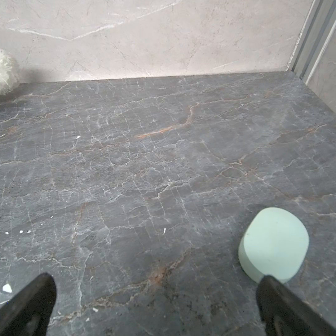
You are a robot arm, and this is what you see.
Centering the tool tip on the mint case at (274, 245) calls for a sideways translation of 92 mm right.
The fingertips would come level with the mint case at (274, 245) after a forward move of 54 mm.
